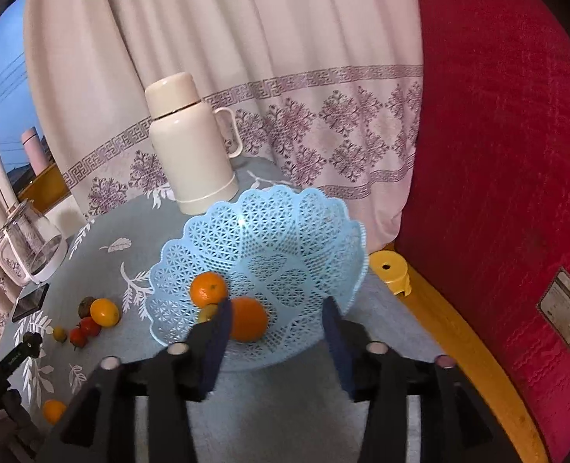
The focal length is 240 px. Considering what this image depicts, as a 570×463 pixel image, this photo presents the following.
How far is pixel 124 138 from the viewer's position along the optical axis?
19.27 inches

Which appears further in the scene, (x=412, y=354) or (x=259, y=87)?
(x=259, y=87)

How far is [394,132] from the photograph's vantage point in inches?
29.43

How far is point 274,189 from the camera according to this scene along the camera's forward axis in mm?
283

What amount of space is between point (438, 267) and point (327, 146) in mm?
713

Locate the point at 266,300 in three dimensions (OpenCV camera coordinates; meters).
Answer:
(-0.018, 0.068, 0.229)

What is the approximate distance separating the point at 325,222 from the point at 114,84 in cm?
61.0

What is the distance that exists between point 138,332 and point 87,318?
94mm

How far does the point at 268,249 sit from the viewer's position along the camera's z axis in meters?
0.284

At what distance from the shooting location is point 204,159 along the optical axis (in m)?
0.363

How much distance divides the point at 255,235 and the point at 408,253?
1.010m

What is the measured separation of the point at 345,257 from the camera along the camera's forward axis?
210 mm

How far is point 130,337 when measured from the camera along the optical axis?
21.7 cm

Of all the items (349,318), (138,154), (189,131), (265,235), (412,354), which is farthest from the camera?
(138,154)

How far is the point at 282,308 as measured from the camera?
0.219 meters

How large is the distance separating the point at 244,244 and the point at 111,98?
542 millimetres

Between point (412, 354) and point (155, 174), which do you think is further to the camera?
point (155, 174)

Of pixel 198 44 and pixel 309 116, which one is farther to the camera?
pixel 309 116

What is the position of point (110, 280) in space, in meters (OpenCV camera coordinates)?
(-0.280, 0.076, 0.301)

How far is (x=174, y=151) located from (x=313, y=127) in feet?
1.604

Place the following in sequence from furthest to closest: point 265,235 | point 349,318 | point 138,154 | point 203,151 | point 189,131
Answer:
point 138,154 > point 203,151 > point 189,131 > point 265,235 > point 349,318

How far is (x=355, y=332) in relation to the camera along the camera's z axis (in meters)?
0.086

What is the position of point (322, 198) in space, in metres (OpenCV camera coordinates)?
(0.040, -0.035, 0.249)
